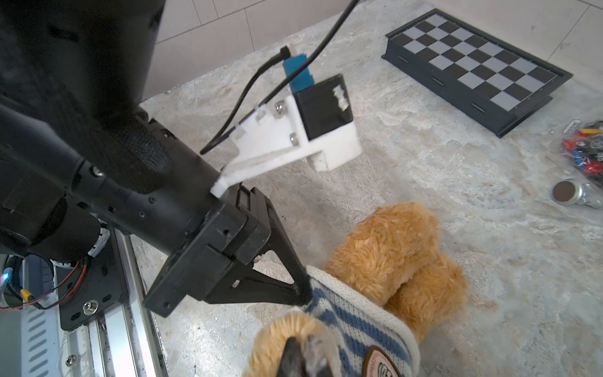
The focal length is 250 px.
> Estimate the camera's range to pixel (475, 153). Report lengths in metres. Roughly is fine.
0.36 m
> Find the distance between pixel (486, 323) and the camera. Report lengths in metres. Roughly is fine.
0.25 m
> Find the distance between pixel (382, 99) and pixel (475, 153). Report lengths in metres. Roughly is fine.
0.16 m
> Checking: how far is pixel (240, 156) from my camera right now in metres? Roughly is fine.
0.15 m
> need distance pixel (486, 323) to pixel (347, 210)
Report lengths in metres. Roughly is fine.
0.18 m
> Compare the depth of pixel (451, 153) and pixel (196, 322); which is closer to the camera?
pixel (196, 322)
